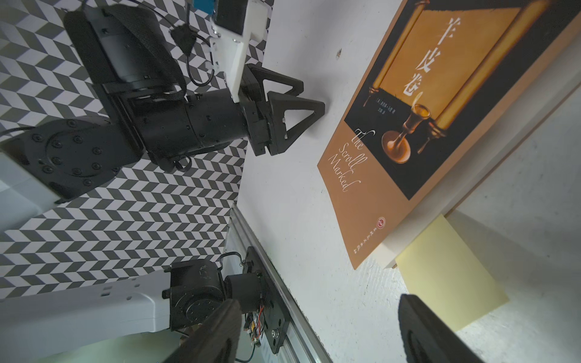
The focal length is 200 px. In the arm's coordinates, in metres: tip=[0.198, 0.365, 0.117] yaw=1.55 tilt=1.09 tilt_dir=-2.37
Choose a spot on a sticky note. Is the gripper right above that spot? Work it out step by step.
Sticky note: at (444, 274)
Where the gripper would land: (298, 302)
Offset right in the picture ≈ 0.024 m
Offset up in the picture ≈ 0.004 m
Picture right, in the arm's axes = (cos(yaw), sin(yaw)) = (cos(1.55), sin(1.55)) = (0.021, 1.000)
Picture up, in the arm's axes = (-sin(yaw), cos(yaw)) = (-1.000, 0.021)
Move = offset right × picture right + offset up × picture up = 0.024 × (0.021, 1.000) + 0.004 × (-1.000, 0.021) = (-0.003, 0.024) m
New position = tip + move = (0.198, 0.365) + (-0.003, 0.024) = (0.195, 0.389) m
Length of the move = √((-0.003)² + 0.024²) = 0.024 m
Lined up (within 0.02 m)? 0.024 ≥ 0.02, so no
